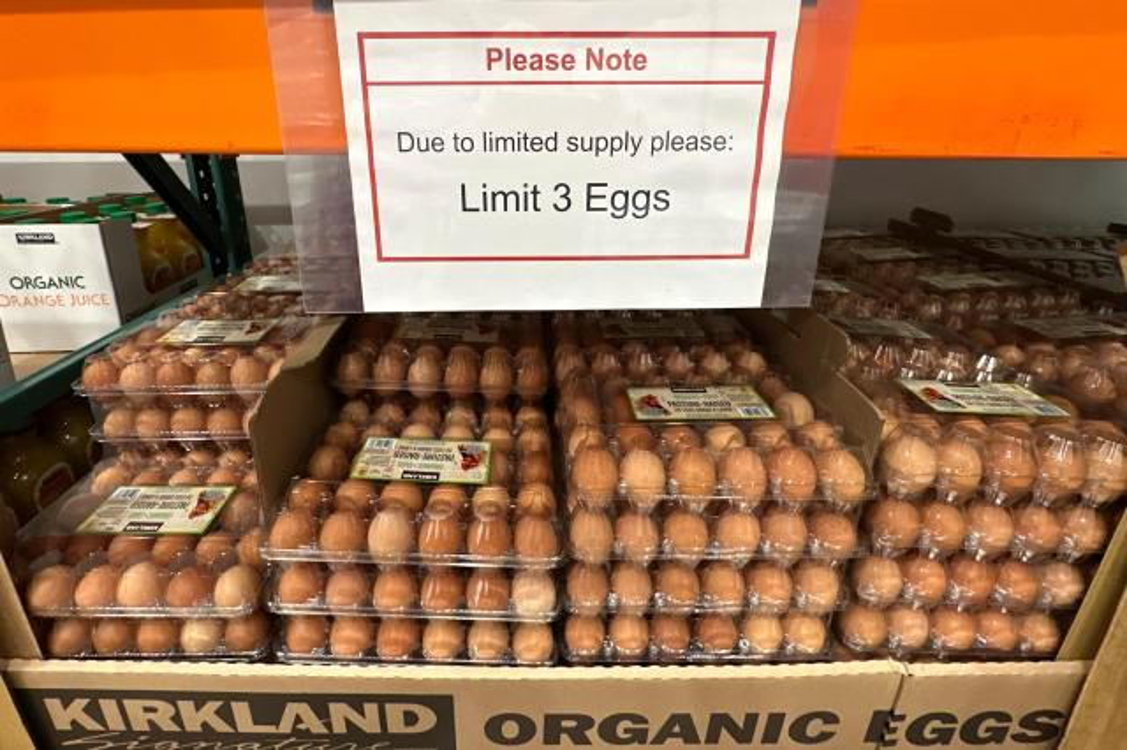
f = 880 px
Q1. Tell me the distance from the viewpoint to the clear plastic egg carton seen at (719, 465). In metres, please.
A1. 0.807

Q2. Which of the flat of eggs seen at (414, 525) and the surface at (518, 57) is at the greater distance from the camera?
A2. flat of eggs seen at (414, 525)

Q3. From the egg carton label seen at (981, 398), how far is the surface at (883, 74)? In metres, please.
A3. 0.450

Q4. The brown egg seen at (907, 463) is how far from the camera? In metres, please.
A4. 0.786

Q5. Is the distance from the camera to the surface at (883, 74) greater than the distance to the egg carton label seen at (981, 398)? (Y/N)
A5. N.

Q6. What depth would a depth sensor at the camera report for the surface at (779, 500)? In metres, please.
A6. 0.800

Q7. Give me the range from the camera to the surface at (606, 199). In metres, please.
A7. 0.603

